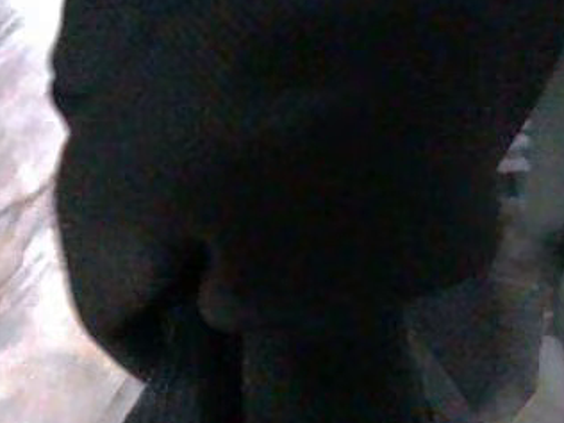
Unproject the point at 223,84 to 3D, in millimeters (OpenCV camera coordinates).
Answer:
(-5, -10, 60)

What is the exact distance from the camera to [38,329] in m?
0.974

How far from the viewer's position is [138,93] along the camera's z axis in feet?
0.213

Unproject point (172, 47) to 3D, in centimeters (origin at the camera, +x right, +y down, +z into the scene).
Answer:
(-1.0, -1.4, 6.3)

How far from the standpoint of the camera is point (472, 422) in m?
0.070

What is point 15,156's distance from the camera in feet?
4.016

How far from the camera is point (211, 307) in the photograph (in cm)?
6.3

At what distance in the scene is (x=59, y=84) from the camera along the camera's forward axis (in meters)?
0.073

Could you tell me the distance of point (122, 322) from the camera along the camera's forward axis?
81 millimetres

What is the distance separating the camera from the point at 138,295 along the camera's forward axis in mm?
76

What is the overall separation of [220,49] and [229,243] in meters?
0.016

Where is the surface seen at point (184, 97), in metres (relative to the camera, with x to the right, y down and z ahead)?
(-0.008, -0.010, 0.062)

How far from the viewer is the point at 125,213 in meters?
0.067
